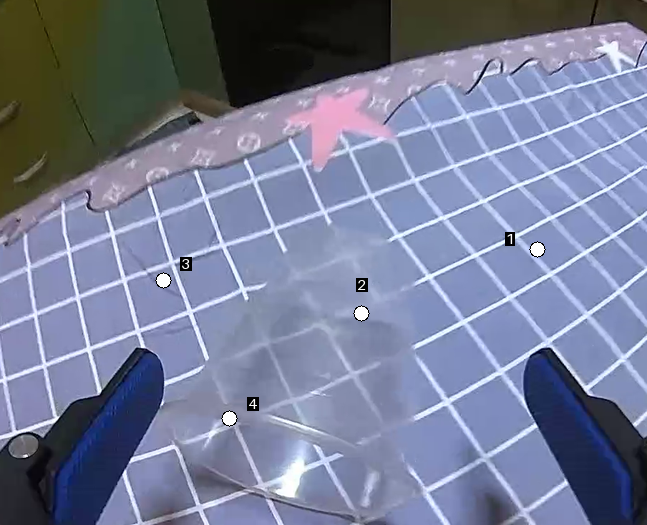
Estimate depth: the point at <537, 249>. roughly 19.8 cm
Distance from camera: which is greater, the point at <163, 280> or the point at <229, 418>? the point at <163, 280>
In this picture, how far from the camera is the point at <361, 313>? roughly 18.8 cm
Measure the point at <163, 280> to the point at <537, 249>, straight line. roughly 17.9 cm
